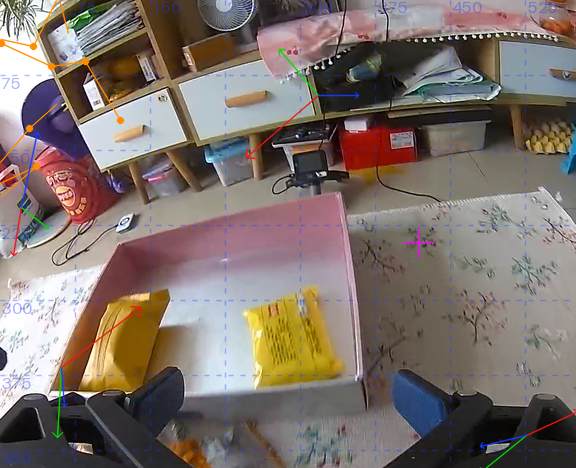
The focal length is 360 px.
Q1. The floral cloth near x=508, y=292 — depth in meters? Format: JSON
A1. {"answer_m": 0.260}

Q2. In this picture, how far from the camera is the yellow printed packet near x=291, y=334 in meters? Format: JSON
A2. {"answer_m": 0.250}

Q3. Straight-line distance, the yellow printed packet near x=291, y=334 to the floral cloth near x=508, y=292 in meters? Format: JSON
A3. {"answer_m": 0.183}

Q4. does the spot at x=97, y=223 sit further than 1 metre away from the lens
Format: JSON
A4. {"answer": true}

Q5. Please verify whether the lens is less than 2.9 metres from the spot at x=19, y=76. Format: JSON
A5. {"answer": true}

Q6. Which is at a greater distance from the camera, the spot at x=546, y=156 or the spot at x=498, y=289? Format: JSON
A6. {"answer": "spot at x=546, y=156"}

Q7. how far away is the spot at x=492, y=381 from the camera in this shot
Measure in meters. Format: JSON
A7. {"answer_m": 0.205}

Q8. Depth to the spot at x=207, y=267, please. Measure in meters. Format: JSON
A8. {"answer_m": 0.374}

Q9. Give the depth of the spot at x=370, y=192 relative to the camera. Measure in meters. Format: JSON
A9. {"answer_m": 1.003}

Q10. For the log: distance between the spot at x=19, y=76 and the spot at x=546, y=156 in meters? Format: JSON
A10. {"answer_m": 2.069}

